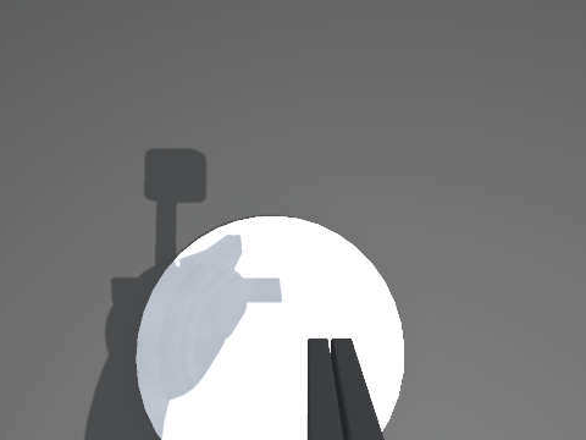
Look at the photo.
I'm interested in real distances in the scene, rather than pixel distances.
Estimate the distance that separates the point at x=580, y=231 and the point at x=316, y=232. No need to be exact.
=> approx. 28 cm
What's the camera's distance to the point at x=316, y=232? No need to be exact.
=> approx. 41 cm
Let me know the depth of the point at x=570, y=207. No need to be exact.
=> approx. 45 cm
how far between the point at x=48, y=186 and the plate @ x=259, y=329
No need to be exact.
=> approx. 28 cm
How far does the plate @ x=259, y=329 lie from the point of view of this shot? No need to be exact.
=> approx. 39 cm
